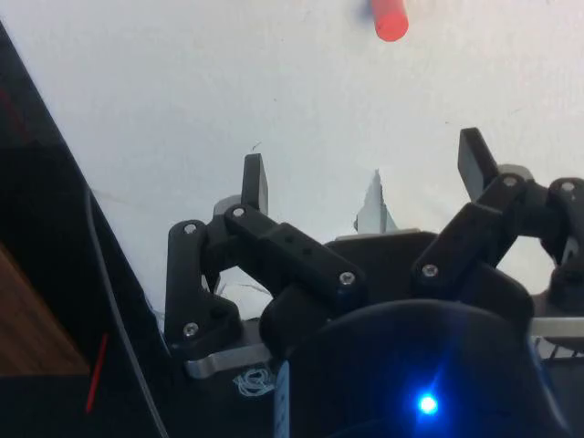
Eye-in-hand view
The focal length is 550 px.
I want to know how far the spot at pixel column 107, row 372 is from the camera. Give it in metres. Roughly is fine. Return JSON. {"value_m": 1.14}
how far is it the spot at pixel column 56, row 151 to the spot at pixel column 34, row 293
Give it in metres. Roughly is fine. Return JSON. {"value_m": 0.60}
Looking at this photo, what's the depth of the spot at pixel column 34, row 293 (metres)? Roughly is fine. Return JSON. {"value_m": 0.93}
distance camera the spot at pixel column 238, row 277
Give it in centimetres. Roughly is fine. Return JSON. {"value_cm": 85}
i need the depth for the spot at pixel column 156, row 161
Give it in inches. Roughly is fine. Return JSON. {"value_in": 27}
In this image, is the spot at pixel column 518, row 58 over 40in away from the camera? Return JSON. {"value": false}
